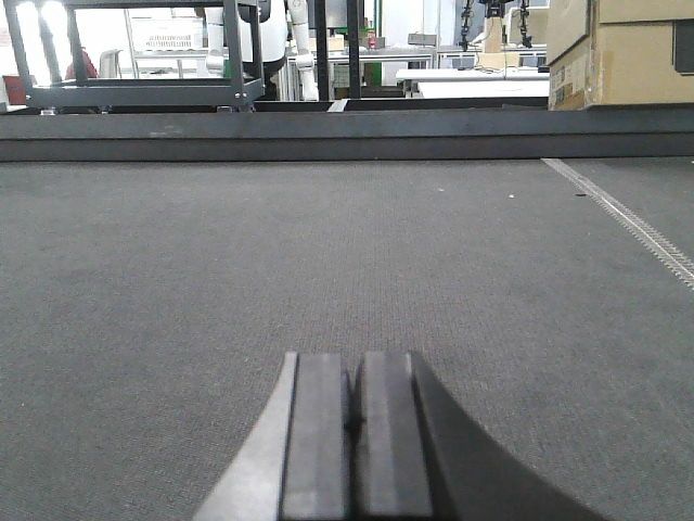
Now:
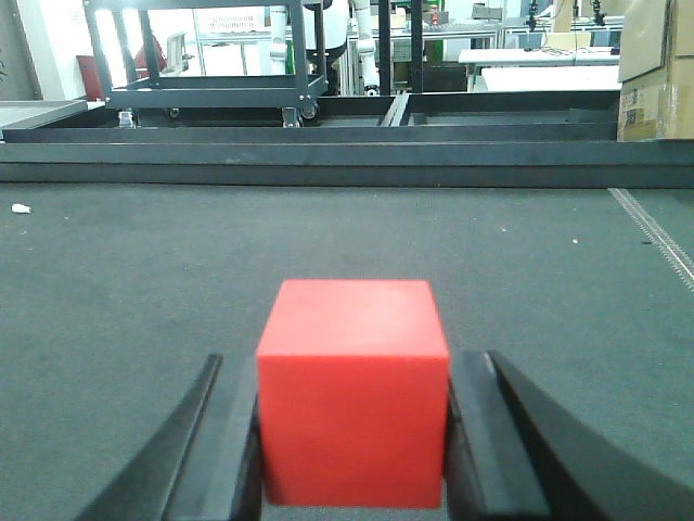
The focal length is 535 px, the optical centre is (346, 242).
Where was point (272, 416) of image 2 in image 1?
out of view
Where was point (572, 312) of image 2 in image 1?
[511, 249]
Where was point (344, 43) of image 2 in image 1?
[282, 58]
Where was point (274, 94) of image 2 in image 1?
[209, 91]
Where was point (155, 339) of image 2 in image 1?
[54, 286]
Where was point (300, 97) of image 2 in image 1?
[237, 95]
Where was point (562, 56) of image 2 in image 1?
[493, 74]
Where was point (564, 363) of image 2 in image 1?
[505, 288]
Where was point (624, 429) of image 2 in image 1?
[569, 337]
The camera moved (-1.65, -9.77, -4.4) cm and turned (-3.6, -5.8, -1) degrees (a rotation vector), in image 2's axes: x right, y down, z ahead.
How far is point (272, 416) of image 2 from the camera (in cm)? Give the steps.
Same point in image 1: out of view, so can't triangulate
Depth by eye ≈ 9.6 cm
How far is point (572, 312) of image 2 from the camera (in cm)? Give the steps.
Same point in image 1: (511, 249)
Lens distortion: small
With the camera's turn undone = (511, 249) rotated by (3.6, 5.8, 1) degrees = (573, 218)
Parallax in y = 218 - 312 = -94 px
Pixels from centre = 218 - 242 = -24 px
Depth = (focal length · move down - pixels from centre · move ahead) / parallax = (535 · (-9.77) - (-24) · (-4.4)) / (-94) = (-5226.95 - 105.6) / (-94) = -5332.55 / (-94) = 56.7 cm
